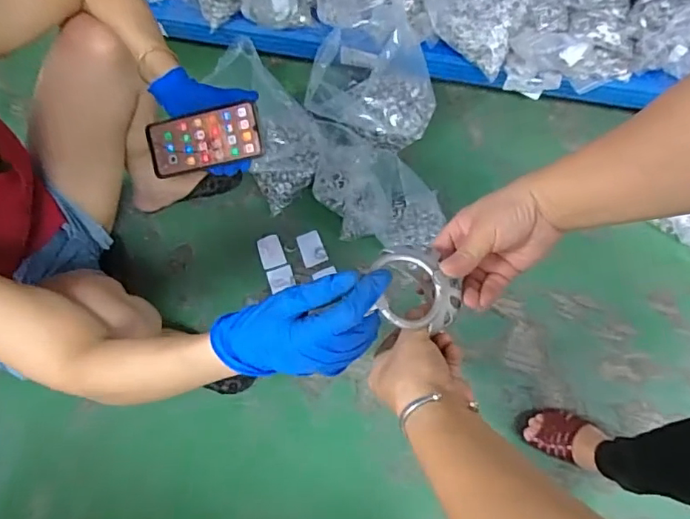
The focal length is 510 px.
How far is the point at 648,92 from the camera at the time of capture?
1.065 m

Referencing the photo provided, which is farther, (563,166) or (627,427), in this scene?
(627,427)

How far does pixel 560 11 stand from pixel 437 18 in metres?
0.245

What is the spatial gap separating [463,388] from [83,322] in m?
0.415

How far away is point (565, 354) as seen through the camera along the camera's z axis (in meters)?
1.020

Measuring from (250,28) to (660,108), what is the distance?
106.2cm

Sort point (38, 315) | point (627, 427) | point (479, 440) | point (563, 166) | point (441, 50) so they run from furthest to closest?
point (441, 50), point (627, 427), point (38, 315), point (563, 166), point (479, 440)

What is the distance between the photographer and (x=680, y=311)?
3.329 ft

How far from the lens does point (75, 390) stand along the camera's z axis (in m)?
0.525

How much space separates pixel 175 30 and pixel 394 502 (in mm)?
1197

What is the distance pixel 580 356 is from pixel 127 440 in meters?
0.938

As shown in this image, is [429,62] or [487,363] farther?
[429,62]

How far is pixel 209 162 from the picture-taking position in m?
0.730

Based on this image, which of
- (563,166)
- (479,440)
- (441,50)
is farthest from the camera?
(441,50)

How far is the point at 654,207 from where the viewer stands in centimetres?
34.8

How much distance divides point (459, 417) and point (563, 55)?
919 mm

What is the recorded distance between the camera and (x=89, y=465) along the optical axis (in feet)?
3.384

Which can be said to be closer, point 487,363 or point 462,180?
point 487,363

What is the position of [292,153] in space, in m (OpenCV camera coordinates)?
(-0.117, -0.237, 1.132)

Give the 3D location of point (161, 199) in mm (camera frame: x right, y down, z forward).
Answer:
(-418, -138, 1156)

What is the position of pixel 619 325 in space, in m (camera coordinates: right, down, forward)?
(0.554, 0.134, 1.025)

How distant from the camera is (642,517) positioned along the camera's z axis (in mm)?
924

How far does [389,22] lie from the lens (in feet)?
3.516
